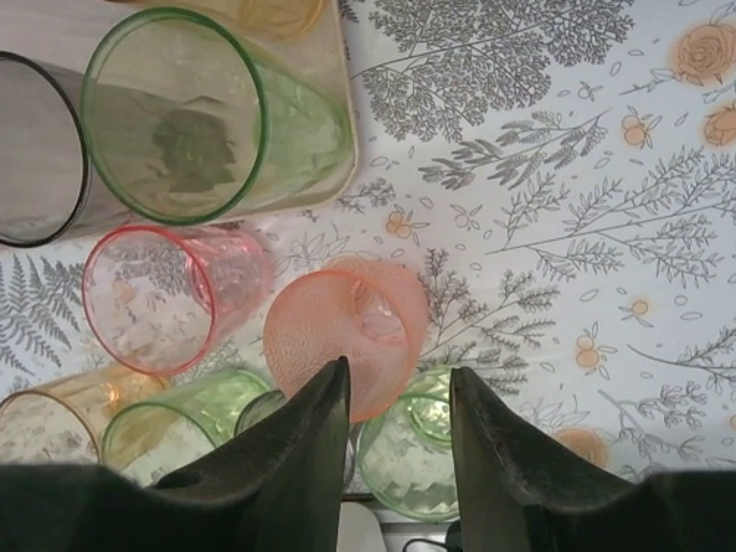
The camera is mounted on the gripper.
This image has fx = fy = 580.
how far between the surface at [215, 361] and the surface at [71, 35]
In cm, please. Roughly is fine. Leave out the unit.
24
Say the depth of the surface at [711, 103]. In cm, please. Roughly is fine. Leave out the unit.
30
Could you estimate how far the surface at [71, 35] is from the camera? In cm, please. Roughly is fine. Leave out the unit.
40
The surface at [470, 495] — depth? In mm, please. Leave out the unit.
96
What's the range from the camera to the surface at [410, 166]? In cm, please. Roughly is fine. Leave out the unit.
35
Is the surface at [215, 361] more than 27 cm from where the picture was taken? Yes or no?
yes
